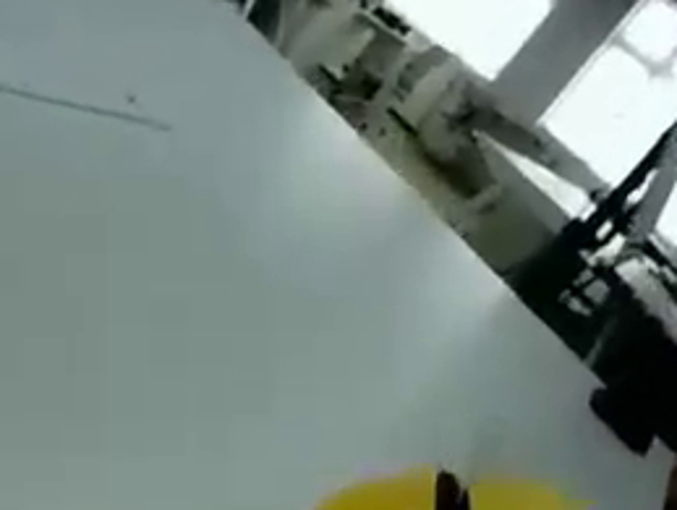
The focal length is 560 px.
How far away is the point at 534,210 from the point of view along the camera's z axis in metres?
1.992

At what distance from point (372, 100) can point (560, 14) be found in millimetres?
2009

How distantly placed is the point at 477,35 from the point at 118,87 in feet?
16.771

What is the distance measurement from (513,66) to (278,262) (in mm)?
4970

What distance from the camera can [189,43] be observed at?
0.730m

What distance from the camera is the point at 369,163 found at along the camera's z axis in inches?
32.19

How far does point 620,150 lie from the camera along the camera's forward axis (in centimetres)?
428.5

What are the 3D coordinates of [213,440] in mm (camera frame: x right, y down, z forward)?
(-66, 93, 264)

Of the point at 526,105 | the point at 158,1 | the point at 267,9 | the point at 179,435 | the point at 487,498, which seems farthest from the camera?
the point at 526,105

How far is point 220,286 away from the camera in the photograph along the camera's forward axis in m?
0.371

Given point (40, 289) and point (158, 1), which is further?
point (158, 1)

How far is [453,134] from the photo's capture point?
16.449ft

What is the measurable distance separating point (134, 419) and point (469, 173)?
4.949m

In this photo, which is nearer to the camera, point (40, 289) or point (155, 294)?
point (40, 289)

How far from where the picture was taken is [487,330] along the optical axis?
0.584m

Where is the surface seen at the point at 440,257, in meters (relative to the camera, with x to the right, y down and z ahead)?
(0.126, 0.003, 0.681)

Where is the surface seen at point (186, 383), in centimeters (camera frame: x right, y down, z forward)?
(-8.3, 6.8, 28.4)

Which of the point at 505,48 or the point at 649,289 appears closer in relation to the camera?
the point at 649,289

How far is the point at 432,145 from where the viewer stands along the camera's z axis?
201.44 inches

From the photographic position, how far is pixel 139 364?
0.896 feet

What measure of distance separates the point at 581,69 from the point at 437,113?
142.9 centimetres

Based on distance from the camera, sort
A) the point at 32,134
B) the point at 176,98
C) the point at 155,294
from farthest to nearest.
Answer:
the point at 176,98, the point at 32,134, the point at 155,294

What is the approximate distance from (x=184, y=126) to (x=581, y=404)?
0.520 metres
